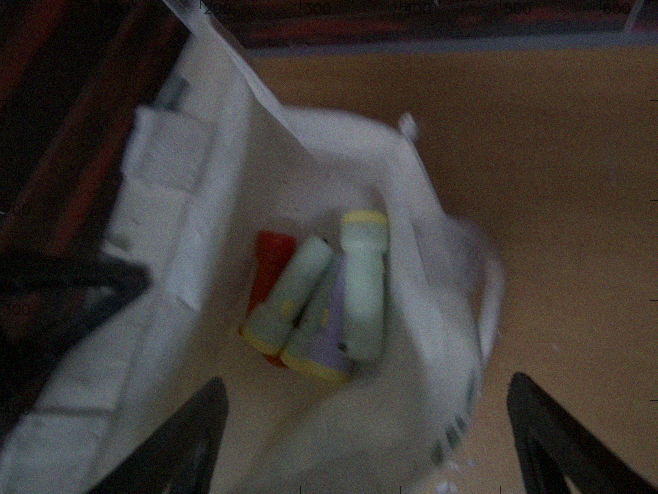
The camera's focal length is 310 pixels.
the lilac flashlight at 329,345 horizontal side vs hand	left
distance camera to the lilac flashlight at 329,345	28.5 cm
